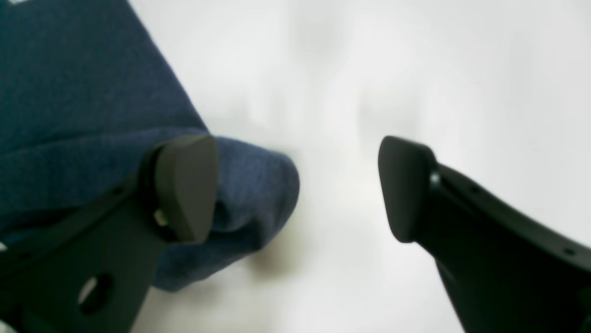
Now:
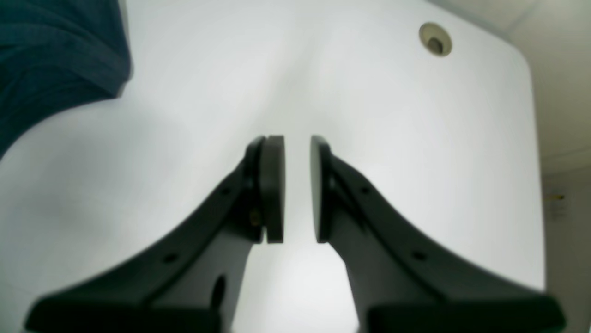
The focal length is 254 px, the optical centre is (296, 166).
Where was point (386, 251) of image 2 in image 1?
on the gripper
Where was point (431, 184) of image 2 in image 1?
out of view
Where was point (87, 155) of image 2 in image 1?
out of view
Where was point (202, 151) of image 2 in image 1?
out of view
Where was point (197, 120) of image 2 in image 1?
out of view
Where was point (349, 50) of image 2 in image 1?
out of view
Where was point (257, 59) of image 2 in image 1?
out of view
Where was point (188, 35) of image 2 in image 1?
out of view
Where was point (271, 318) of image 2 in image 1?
[294, 142]
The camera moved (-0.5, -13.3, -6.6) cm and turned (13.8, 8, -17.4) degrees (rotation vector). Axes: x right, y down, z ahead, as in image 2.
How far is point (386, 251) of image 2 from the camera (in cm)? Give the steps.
In image 1: it moves with the camera, so can't triangulate
Depth by eye ≈ 6.0 cm
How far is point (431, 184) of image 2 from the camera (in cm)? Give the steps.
In image 1: out of view, so can't triangulate
Depth by eye ≈ 34.9 cm
